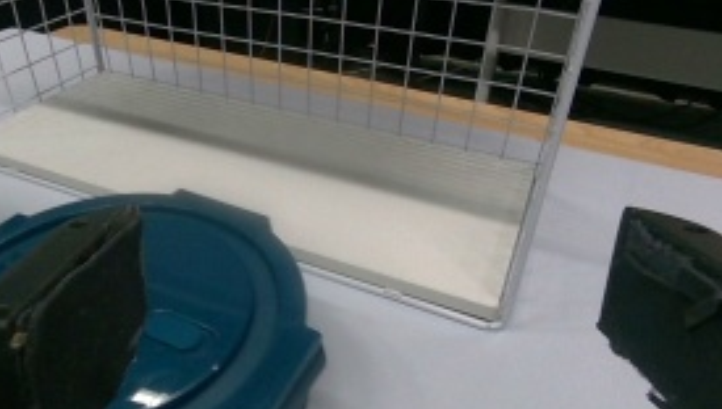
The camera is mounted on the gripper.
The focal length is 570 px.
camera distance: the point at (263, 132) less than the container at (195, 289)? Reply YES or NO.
NO

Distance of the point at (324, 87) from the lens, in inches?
about 21.2 in

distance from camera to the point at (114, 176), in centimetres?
about 37.2 cm

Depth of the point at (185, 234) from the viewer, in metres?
about 0.238 m

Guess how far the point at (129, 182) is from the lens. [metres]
about 0.368 m

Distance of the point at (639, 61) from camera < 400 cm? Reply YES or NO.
YES

